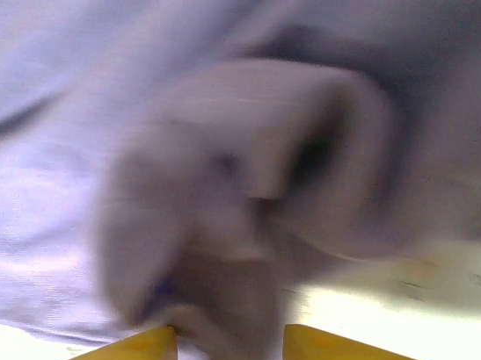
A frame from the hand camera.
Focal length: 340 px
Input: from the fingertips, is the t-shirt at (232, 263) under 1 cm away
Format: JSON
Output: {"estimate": false}
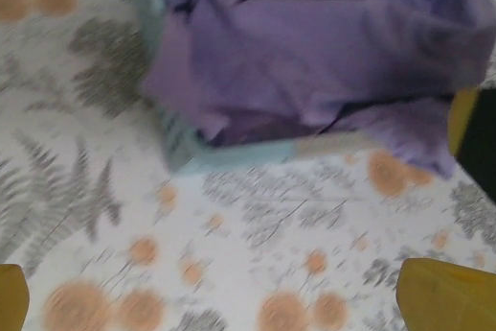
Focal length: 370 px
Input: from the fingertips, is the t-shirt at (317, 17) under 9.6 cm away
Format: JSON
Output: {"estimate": false}
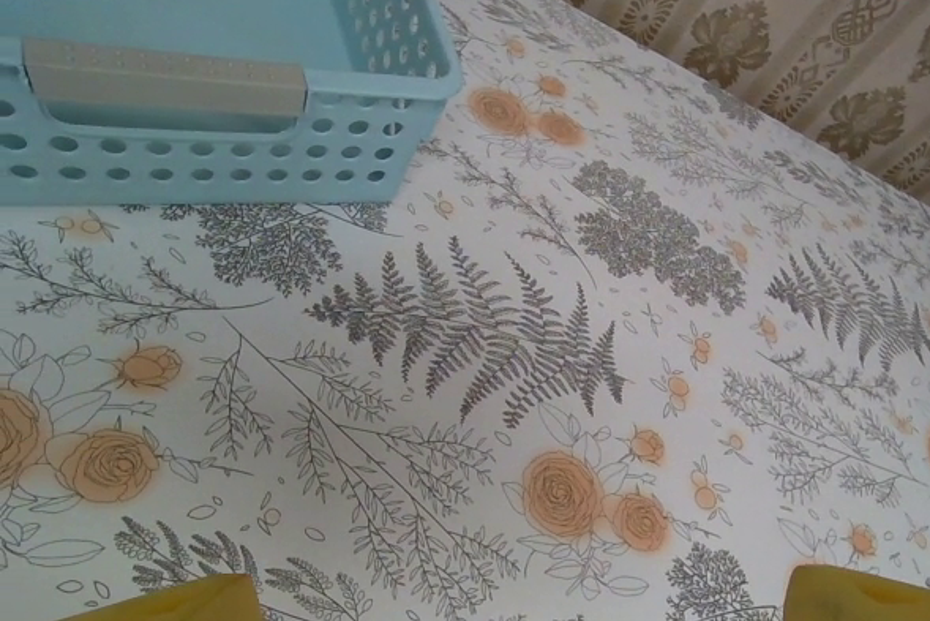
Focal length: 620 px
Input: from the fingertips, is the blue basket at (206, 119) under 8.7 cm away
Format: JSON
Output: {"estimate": false}
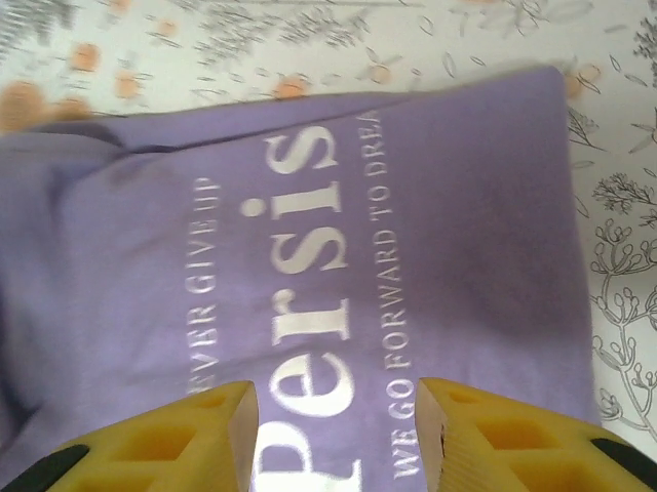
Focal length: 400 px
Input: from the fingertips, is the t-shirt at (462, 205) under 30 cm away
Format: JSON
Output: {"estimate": true}
